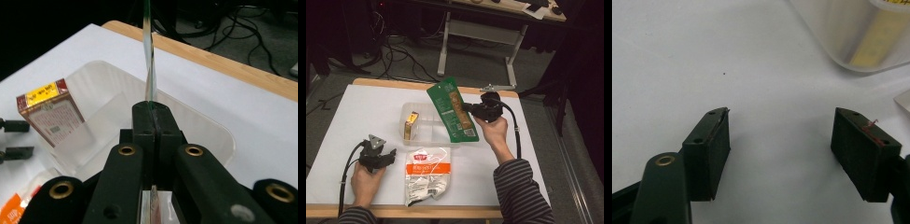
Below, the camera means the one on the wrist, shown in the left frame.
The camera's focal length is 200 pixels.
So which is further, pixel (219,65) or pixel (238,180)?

pixel (219,65)

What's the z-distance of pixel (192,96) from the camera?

352 millimetres

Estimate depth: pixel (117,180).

58 millimetres

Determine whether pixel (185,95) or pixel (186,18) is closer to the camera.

pixel (185,95)

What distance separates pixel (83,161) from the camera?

301 millimetres

